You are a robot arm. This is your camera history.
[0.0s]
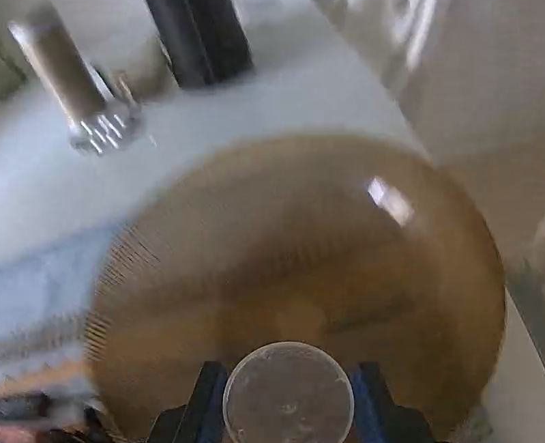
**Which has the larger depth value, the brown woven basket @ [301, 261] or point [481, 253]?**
In terms of distance to the camera, between the brown woven basket @ [301, 261] and point [481, 253] the larger belongs to the brown woven basket @ [301, 261].

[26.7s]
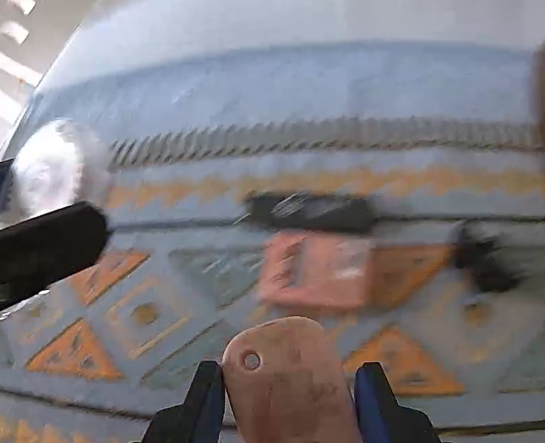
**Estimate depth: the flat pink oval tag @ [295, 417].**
From the viewpoint of this photo, the flat pink oval tag @ [295, 417] is 10.6 cm away.

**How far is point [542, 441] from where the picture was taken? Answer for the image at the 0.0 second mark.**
The picture puts point [542, 441] at a depth of 20.7 cm.

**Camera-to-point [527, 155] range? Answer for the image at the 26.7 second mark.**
The camera sees point [527, 155] at a depth of 26.2 cm.

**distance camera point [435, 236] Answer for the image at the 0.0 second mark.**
Point [435, 236] sits 28.2 cm from the camera.

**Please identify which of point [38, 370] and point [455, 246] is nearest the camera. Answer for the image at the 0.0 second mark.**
Comparing point [38, 370] with point [455, 246], the nearer to the camera is point [455, 246].

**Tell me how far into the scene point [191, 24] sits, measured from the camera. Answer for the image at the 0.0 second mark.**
From the lens, point [191, 24] is about 45.8 cm away.

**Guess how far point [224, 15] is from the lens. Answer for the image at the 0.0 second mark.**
Relative to the camera, point [224, 15] sits at a depth of 49.2 cm.

